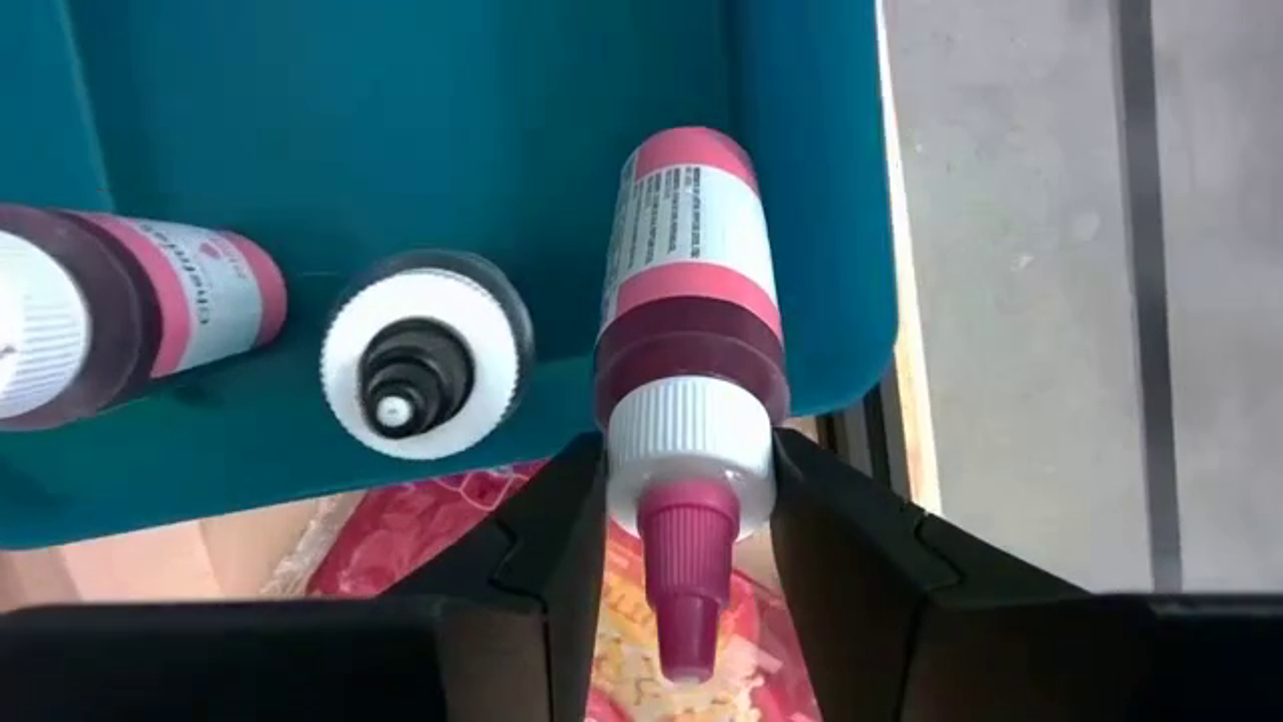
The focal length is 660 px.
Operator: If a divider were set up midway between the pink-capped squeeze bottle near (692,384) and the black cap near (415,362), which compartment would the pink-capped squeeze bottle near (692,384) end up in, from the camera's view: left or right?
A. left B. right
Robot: B
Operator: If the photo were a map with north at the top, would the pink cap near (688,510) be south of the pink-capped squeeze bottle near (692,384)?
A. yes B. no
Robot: A
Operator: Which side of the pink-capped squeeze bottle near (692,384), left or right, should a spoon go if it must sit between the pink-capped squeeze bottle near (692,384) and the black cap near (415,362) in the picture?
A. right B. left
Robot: B
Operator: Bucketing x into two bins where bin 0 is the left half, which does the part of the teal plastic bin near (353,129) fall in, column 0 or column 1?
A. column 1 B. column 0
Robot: B
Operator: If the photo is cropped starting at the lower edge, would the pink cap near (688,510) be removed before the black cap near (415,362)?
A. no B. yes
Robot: B
